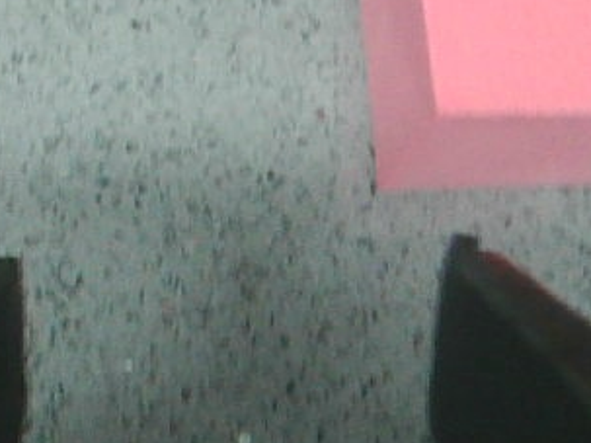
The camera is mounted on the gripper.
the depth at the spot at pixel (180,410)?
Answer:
Close to 22.4 cm.
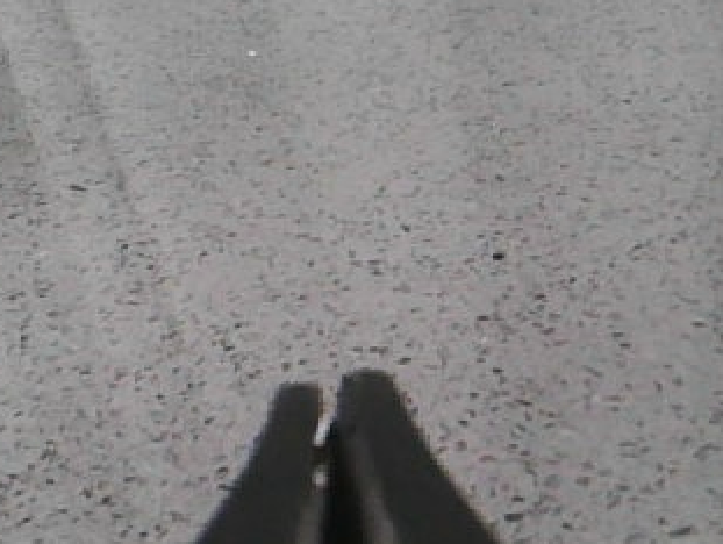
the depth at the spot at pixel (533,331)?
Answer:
Close to 25.2 cm.
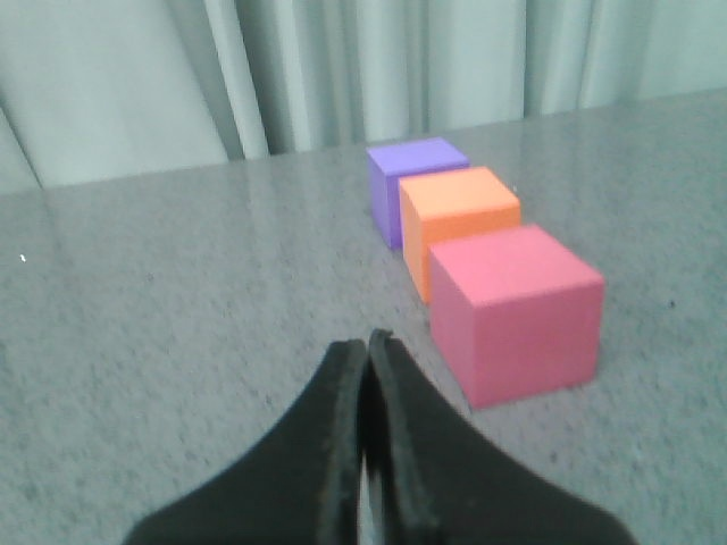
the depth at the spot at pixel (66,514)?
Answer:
Close to 22.6 cm.
